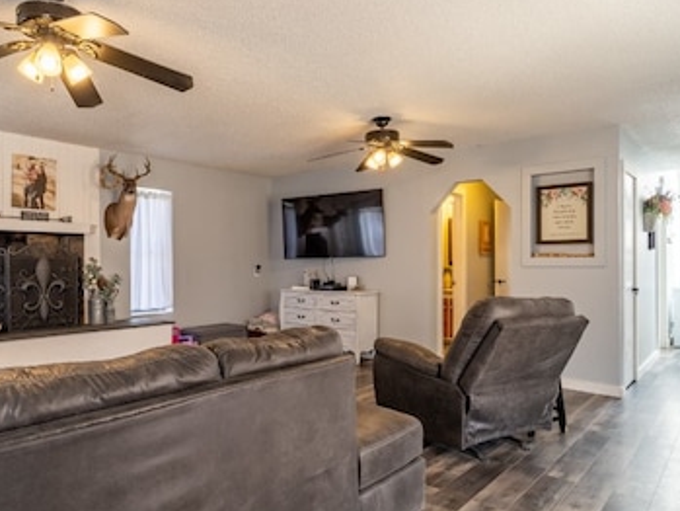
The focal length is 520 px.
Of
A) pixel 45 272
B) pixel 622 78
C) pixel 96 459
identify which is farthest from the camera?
pixel 45 272

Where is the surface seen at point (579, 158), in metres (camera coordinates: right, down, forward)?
(2.22, -0.92, 5.18)

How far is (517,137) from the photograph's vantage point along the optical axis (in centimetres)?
540

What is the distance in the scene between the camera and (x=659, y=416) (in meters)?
4.38

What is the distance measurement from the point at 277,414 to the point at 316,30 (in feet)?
6.57

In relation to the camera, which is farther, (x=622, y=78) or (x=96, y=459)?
(x=622, y=78)

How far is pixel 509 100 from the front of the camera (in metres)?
4.10

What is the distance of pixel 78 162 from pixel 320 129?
2439 mm

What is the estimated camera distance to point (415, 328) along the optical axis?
635cm

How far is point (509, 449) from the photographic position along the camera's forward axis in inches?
138

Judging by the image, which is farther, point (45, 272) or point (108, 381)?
point (45, 272)

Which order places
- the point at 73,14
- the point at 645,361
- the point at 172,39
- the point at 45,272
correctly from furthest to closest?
the point at 645,361 > the point at 45,272 > the point at 172,39 > the point at 73,14

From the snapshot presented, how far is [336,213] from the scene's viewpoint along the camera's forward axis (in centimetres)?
672

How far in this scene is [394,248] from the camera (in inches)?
255

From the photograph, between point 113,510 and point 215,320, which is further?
point 215,320

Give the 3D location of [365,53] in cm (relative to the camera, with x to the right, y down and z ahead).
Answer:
(13, -118, 305)

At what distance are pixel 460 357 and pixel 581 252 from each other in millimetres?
2677

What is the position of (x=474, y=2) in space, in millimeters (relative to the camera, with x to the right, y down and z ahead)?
(615, -1190, 2512)

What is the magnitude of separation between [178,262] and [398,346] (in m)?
3.48

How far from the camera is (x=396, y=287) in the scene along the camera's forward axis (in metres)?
6.49

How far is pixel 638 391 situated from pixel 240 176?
501 cm

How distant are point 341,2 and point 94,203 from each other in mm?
3704

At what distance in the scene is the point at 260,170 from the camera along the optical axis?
6790 millimetres
